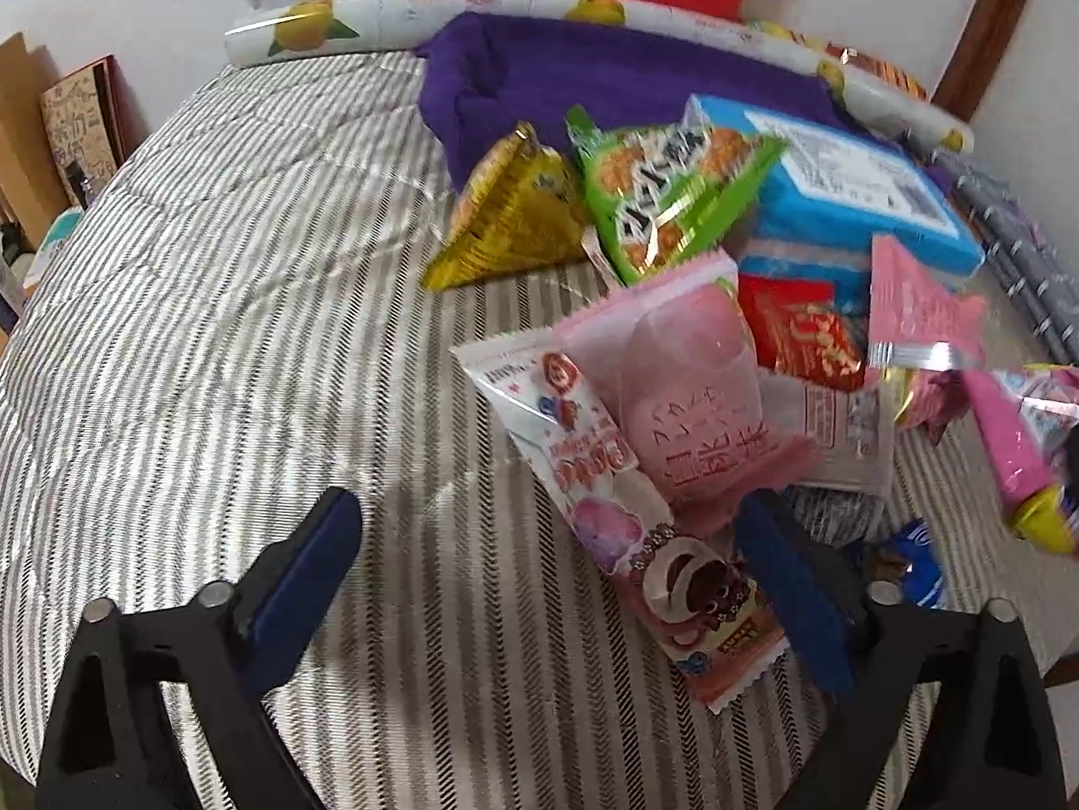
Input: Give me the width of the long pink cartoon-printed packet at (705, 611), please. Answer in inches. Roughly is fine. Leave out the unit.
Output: 1
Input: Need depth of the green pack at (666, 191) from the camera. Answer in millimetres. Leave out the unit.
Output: 140
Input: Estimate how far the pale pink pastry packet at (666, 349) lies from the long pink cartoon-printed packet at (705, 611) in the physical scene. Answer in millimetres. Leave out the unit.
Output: 67
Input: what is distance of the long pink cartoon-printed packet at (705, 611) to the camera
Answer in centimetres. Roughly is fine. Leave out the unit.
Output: 10
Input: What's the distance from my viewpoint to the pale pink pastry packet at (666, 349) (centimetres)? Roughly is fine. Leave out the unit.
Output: 12
